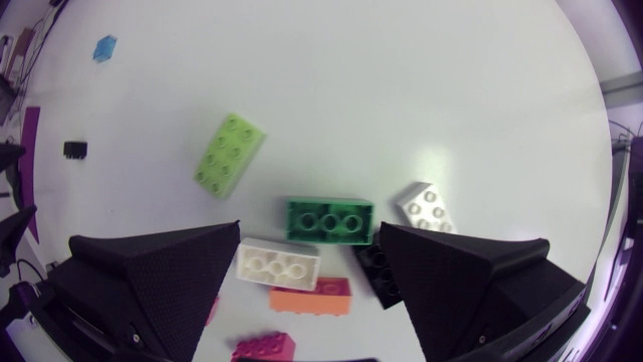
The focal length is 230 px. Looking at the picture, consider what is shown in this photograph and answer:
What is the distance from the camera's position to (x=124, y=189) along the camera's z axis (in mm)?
192

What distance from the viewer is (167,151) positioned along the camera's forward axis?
0.619ft

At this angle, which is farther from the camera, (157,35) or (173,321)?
(157,35)

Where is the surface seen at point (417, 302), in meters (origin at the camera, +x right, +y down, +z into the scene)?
(0.041, 0.052, 0.072)

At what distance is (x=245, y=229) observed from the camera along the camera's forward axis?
18.6cm

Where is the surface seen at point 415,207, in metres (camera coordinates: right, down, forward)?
(0.078, 0.029, 0.161)

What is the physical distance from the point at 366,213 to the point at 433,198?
55mm

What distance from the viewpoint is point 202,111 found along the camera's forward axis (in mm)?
187

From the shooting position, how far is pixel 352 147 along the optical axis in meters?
0.182

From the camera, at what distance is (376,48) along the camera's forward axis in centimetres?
18.0

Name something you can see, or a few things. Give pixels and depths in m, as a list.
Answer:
- dark green long brick [330,219]: 0.165 m

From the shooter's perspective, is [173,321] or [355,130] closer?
[173,321]

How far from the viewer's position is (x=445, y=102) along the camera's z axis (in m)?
0.178

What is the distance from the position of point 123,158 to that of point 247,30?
0.635 feet

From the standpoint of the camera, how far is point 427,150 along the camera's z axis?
17.9 centimetres

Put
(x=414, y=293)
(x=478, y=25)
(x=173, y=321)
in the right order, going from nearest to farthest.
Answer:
(x=173, y=321)
(x=414, y=293)
(x=478, y=25)

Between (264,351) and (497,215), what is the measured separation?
26.6 cm

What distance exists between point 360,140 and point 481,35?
203 mm
